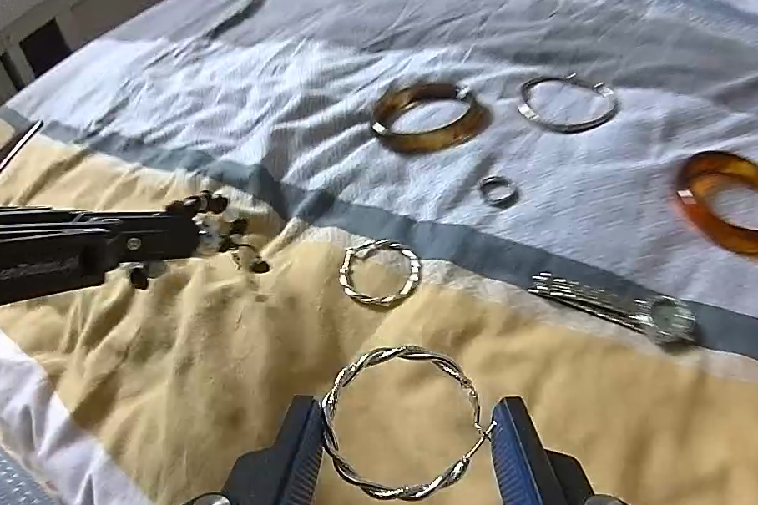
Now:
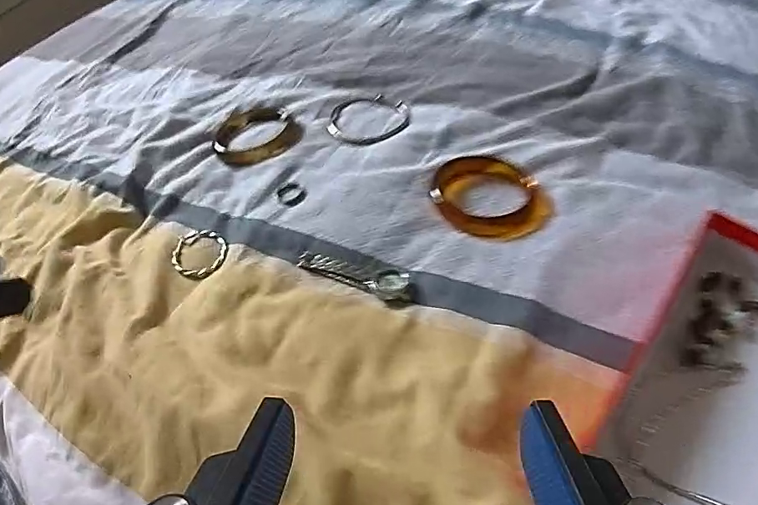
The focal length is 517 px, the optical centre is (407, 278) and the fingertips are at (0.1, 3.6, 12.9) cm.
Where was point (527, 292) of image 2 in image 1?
out of view
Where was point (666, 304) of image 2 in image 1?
out of view
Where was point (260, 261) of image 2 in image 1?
[477, 286]
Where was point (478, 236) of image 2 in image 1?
[743, 255]
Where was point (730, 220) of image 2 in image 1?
out of view
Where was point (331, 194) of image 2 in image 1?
[557, 194]
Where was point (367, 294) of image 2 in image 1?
[638, 335]
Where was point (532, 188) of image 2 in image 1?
out of view
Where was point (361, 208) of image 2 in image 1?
[600, 214]
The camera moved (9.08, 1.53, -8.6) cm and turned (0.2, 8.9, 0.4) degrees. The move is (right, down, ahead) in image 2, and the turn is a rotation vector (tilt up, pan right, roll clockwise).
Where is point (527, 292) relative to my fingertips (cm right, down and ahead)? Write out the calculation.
In image 1: out of view, so can't triangulate
Depth ≈ 30.0 cm
Right of the camera = (x - centre x) · depth / focal length = (527 - 407) · 30.0 / 517 = 7.0 cm
Down from the camera = (y - centre y) · depth / focal length = (292 - 278) · 30.0 / 517 = 0.8 cm
Offset = (right, down, depth) - fingertips = (7.0, 0.8, 30.0) - (0.1, 3.6, 12.9) = (6.9, -2.8, 17.1) cm
Would closing now pinch that exact spot? no
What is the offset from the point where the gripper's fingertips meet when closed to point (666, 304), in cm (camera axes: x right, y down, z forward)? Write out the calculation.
In image 1: out of view, so can't triangulate
Depth ≈ 24.7 cm
Right of the camera ≈ 13.6 cm
Down from the camera ≈ 1.3 cm
Offset = (right, down, depth) - fingertips = (13.6, 1.3, 24.7) - (0.1, 3.6, 12.9) = (13.5, -2.3, 11.8) cm
Would closing now pinch that exact spot? no
